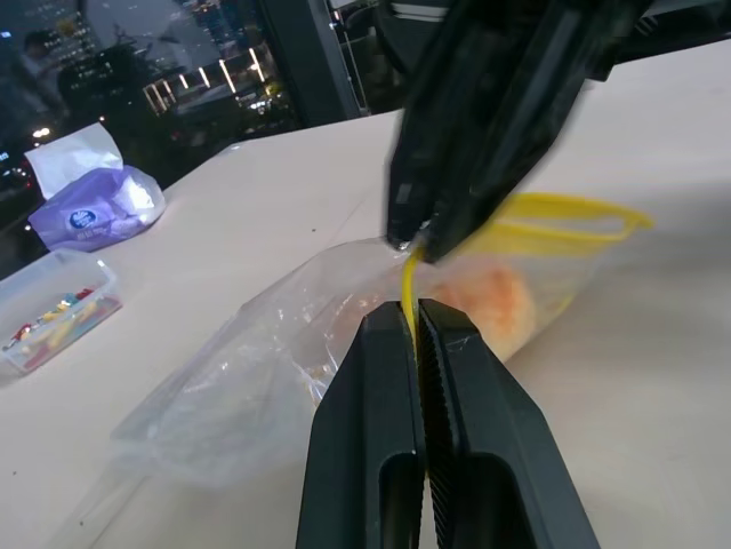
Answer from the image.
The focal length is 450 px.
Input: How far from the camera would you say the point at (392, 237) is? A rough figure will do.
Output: 4 inches
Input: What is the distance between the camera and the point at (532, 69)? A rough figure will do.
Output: 4 inches
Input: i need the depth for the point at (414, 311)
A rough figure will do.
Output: 4 inches
